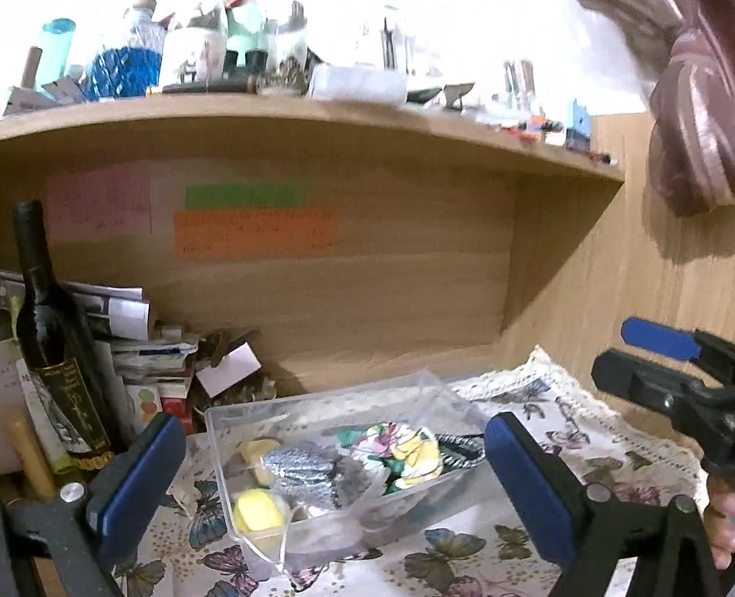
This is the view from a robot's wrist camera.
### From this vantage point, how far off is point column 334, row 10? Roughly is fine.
Somewhere near 38 centimeters.

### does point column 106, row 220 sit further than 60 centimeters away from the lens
No

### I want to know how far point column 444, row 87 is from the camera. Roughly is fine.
That's 23 centimeters.

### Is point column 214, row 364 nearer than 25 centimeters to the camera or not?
No

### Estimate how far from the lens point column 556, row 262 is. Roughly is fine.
Maybe 50 centimeters.

